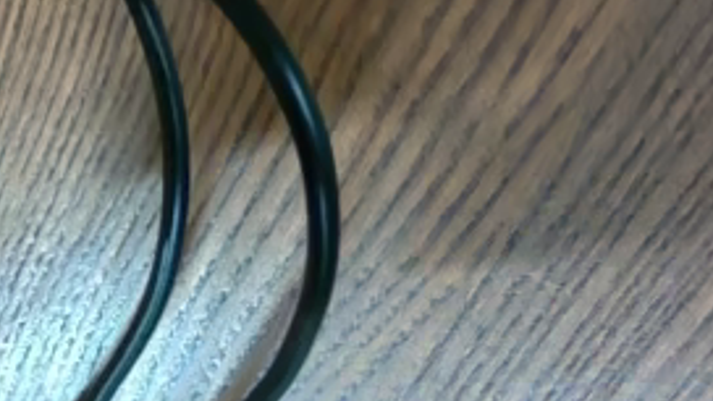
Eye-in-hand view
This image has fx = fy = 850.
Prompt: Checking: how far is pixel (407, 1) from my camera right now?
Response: 10.9cm

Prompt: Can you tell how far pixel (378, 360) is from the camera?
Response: 12.9cm

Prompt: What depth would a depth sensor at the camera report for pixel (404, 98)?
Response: 11.4cm

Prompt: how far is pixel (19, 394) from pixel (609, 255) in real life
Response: 9.2cm

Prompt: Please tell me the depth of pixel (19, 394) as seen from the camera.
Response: 13.5cm

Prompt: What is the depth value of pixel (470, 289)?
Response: 12.4cm

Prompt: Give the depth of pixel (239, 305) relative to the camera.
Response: 12.7cm

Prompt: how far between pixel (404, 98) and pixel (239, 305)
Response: 3.9cm

